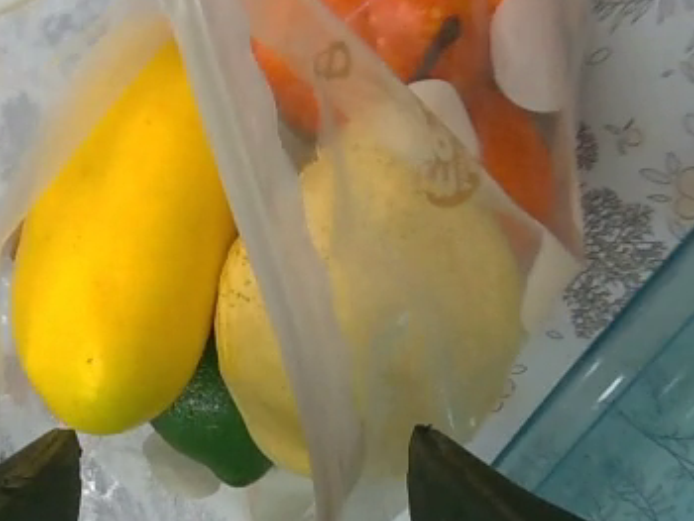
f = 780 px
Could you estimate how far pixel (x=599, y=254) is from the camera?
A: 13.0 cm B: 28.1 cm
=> B
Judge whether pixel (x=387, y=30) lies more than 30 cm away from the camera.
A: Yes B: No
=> B
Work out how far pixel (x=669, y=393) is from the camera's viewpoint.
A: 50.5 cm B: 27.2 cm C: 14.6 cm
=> B
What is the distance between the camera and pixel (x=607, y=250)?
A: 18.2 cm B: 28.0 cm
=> B
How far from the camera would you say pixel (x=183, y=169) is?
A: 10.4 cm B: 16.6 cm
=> B
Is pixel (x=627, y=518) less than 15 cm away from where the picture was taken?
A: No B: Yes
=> A
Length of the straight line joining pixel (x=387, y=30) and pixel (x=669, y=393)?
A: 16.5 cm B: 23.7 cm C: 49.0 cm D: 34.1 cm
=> A
